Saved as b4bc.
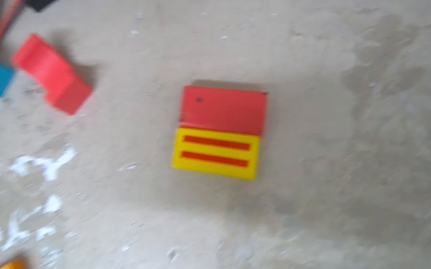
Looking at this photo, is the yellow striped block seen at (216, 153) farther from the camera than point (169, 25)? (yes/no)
no

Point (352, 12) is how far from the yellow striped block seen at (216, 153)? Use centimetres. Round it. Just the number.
14

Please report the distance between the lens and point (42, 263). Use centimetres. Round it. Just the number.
18

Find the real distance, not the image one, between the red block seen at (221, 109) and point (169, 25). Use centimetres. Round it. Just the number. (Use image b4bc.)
9

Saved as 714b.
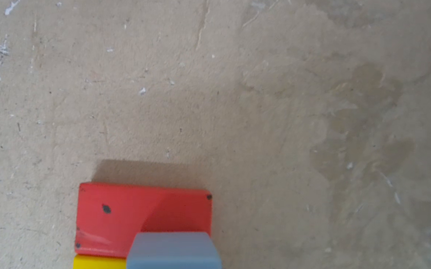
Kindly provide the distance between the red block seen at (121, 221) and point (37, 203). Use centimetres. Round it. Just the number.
5

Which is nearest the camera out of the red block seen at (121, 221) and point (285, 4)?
red block seen at (121, 221)

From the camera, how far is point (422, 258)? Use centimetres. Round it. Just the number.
14

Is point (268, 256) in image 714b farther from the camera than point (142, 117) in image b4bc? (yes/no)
no

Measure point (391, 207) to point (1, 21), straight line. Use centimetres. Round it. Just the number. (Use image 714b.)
22

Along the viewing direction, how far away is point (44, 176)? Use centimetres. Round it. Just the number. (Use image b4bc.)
20

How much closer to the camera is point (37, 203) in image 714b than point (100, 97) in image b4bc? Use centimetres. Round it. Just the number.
10

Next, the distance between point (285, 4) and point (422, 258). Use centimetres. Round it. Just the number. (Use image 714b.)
13

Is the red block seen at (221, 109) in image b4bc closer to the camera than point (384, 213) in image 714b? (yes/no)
no

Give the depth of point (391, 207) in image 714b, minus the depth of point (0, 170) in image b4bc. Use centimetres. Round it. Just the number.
-6

